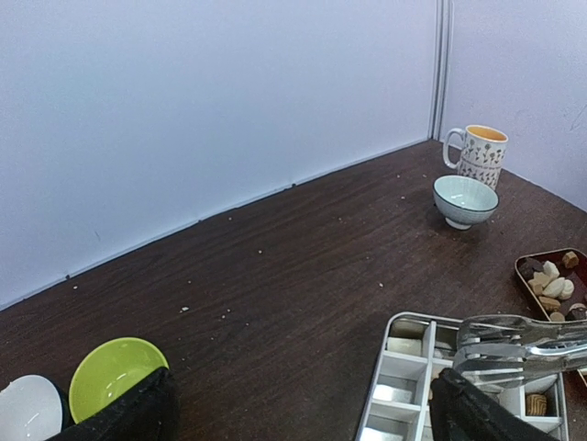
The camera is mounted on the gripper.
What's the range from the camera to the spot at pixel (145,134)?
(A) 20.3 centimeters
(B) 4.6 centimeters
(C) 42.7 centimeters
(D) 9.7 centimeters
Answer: (C)
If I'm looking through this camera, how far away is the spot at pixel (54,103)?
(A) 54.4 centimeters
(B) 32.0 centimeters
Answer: (B)
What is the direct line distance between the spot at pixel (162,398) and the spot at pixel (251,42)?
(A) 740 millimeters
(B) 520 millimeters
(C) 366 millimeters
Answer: (B)
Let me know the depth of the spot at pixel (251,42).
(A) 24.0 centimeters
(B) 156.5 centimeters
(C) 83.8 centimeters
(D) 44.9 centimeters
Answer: (D)
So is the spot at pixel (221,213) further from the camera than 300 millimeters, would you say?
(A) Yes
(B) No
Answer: (A)
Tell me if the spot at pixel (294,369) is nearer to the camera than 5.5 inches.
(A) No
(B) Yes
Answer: (A)
